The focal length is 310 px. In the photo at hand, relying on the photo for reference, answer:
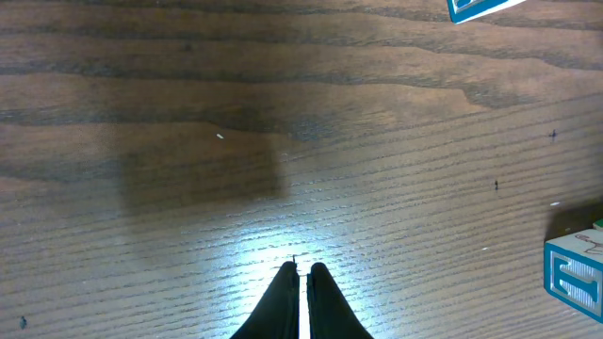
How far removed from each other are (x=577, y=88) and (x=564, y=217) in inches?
2.57

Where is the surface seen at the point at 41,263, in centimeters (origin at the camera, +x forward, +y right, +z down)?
(10.8, -9.3, 3.3)

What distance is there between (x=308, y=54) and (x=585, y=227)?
0.171m

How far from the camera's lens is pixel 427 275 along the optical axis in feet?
0.472

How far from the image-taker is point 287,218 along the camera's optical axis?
0.125m

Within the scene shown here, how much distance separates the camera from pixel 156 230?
0.114 meters

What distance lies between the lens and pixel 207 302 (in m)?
0.123

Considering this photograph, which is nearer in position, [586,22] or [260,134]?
[260,134]

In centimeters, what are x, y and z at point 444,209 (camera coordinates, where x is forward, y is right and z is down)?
(14.0, 6.4, 1.8)

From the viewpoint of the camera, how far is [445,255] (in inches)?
5.68

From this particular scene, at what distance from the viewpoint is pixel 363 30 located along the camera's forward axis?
4.70 inches

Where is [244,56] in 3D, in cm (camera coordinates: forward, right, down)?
(11.2, -2.2, -4.2)

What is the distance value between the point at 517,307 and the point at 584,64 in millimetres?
125

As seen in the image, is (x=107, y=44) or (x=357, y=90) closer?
(x=107, y=44)

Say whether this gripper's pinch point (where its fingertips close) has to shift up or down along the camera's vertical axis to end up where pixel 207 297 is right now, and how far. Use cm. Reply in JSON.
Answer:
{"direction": "down", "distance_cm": 1.8}

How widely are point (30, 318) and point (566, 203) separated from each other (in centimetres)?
24.1

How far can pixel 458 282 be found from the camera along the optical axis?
14.8 cm

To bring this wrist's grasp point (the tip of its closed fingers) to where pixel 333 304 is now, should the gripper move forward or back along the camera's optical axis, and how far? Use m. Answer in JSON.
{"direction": "back", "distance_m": 0.029}

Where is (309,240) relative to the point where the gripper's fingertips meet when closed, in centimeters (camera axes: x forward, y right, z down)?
(3.3, 0.3, -0.4)

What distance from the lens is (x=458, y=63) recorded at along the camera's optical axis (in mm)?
130

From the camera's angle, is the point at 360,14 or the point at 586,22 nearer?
the point at 360,14

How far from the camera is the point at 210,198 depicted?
11.7 centimetres

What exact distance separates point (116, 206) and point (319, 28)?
0.100 meters

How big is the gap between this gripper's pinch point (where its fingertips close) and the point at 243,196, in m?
0.040
